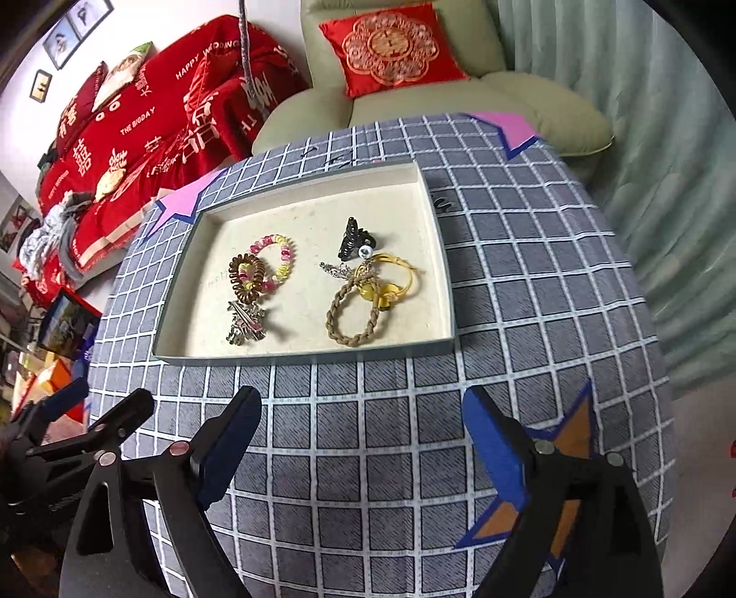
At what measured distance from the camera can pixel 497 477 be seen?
72 millimetres

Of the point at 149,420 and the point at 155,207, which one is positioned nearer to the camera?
the point at 149,420

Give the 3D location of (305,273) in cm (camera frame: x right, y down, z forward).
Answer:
(-5.4, -4.0, 27.1)

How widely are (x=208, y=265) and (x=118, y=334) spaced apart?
0.204 meters

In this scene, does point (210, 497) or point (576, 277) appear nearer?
point (210, 497)

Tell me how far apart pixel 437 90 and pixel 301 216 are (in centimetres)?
69.0

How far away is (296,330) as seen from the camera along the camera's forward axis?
247mm

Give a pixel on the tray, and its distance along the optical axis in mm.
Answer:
[442, 258], 216 mm

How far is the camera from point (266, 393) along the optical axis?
23.0 centimetres

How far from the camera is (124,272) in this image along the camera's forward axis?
38.4 centimetres

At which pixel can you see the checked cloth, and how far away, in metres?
[529, 295], 0.217 metres

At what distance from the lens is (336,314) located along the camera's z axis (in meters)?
0.245

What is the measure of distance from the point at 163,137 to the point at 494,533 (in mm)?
1827

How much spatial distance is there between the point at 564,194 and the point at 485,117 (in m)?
0.208

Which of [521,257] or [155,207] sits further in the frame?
[155,207]

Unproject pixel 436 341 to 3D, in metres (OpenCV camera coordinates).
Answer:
(0.050, 0.018, 0.183)

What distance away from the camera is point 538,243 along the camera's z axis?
238 millimetres

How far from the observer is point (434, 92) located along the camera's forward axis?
0.613 metres

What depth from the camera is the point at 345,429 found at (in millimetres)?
204
